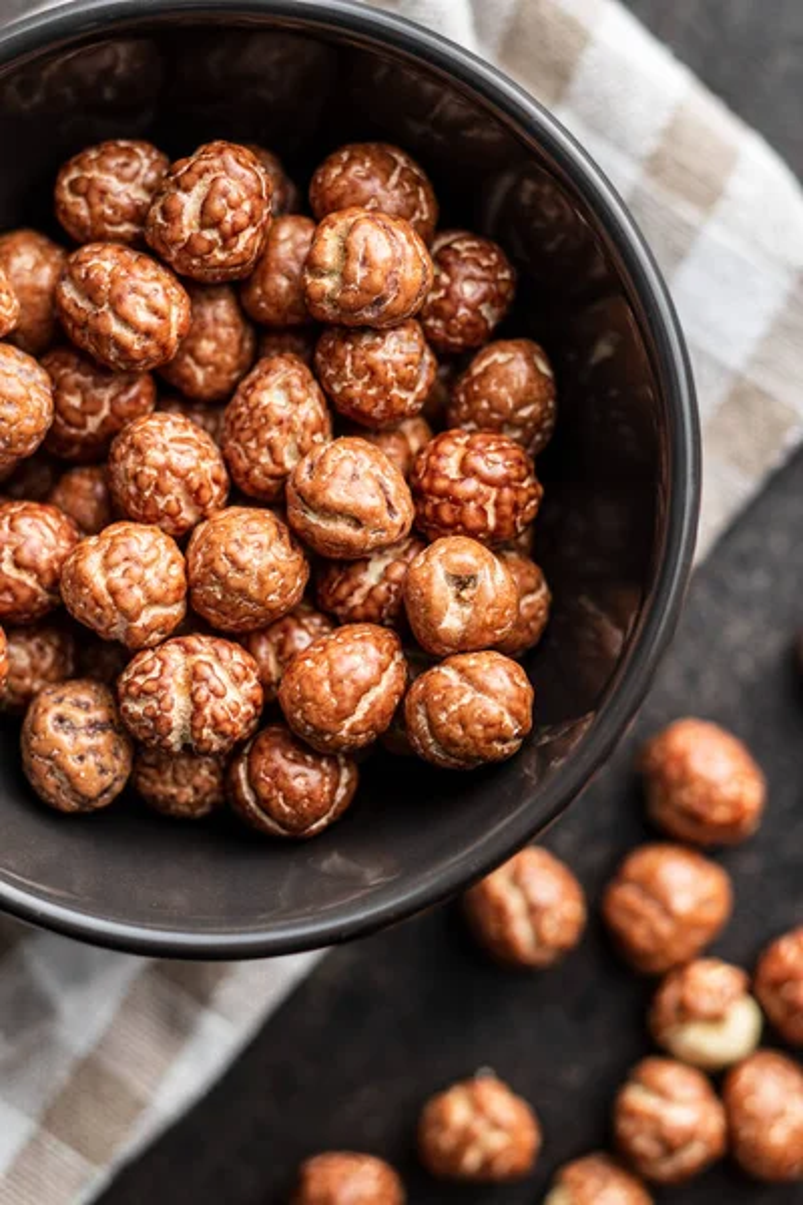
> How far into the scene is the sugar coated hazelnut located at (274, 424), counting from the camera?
27 cm
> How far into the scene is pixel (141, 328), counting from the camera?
27 cm
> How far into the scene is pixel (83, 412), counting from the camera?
28 cm
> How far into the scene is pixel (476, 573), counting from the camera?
26 cm
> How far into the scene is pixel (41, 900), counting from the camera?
26 cm
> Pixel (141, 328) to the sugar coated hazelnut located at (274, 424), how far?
2 cm
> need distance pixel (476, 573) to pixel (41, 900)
7 cm
